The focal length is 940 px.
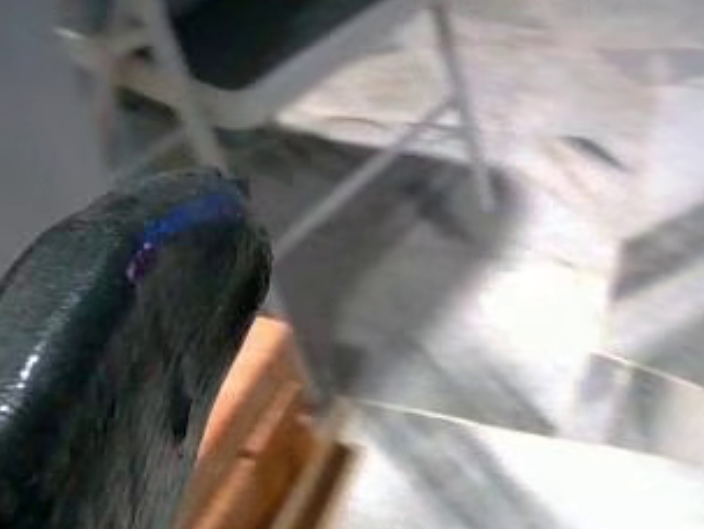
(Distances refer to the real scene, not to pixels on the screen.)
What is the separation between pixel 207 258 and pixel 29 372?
2.4 cm

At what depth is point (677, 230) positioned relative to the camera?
1.261 m

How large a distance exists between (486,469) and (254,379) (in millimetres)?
288

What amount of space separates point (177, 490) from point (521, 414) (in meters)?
1.008

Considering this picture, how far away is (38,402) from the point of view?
2.54 inches

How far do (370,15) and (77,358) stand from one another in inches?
37.99

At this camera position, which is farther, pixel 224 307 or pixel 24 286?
pixel 224 307

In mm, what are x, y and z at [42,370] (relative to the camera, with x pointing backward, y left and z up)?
(-66, 20, -7)

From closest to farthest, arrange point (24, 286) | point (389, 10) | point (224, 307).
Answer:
point (24, 286) → point (224, 307) → point (389, 10)

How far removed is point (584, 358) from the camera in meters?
1.114

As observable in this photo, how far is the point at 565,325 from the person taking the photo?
1.158 m

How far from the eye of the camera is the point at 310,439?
1.025 meters

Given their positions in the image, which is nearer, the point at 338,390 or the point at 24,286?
the point at 24,286

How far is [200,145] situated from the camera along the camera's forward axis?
0.917 meters

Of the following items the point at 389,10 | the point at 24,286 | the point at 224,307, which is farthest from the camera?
the point at 389,10

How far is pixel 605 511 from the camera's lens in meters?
0.968

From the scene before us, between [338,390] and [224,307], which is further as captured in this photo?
[338,390]

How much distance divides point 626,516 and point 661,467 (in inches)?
2.86

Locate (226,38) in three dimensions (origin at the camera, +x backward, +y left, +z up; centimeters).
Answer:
(-94.0, 12.5, 22.6)

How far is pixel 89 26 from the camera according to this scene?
87.4 cm

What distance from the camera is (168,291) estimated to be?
0.080 m

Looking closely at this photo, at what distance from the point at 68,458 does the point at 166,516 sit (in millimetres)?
23

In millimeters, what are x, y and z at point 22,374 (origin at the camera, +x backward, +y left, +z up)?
(-66, 21, -7)
